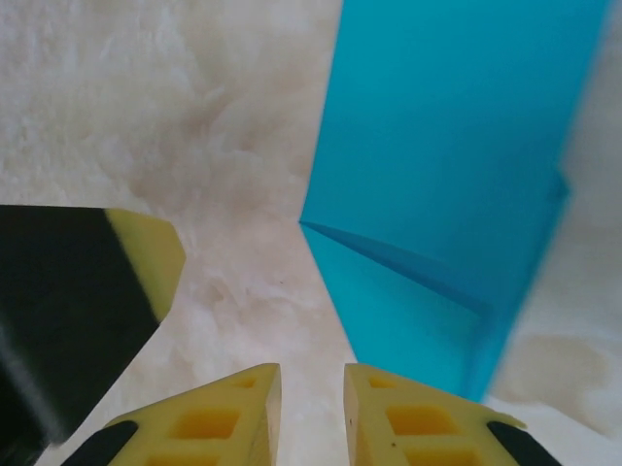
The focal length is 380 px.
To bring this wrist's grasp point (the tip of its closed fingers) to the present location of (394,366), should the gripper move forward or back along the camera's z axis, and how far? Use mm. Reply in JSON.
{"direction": "forward", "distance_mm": 55}

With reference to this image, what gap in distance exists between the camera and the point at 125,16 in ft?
0.780

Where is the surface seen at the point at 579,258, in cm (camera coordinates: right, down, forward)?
(8.3, 0.7, 11.7)

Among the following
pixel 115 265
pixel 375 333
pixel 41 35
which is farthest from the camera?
pixel 41 35

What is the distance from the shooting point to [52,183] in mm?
287

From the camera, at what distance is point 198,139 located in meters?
0.204

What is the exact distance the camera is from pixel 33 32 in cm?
30.2

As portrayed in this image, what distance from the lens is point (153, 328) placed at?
9.4 centimetres

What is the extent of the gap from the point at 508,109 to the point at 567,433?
4.19 inches

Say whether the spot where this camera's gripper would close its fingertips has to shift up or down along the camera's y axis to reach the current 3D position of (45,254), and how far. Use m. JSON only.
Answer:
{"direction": "up", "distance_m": 0.032}

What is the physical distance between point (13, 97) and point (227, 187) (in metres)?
0.265

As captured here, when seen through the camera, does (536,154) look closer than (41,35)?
Yes

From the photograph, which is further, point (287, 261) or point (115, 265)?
point (287, 261)

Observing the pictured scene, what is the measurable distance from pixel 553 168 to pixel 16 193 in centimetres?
38.5

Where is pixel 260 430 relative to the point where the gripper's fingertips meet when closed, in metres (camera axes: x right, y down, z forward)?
(-0.009, -0.002, -0.028)

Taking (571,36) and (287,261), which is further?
(287,261)

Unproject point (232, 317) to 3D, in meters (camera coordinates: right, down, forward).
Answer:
(-0.040, 0.041, 0.193)

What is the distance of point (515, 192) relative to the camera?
0.414ft

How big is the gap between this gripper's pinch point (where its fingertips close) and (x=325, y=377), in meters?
0.076

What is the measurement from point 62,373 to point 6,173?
13.56 inches

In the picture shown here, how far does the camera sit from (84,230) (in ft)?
0.272

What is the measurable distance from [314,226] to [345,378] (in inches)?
3.47

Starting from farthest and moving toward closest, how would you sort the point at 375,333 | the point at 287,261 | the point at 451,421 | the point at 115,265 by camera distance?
the point at 287,261
the point at 375,333
the point at 115,265
the point at 451,421

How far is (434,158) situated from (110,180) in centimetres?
20.7

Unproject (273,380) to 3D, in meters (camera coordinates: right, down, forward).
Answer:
(-0.008, 0.030, 0.081)

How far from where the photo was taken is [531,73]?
123 millimetres

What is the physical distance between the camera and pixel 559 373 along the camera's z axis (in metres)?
0.120
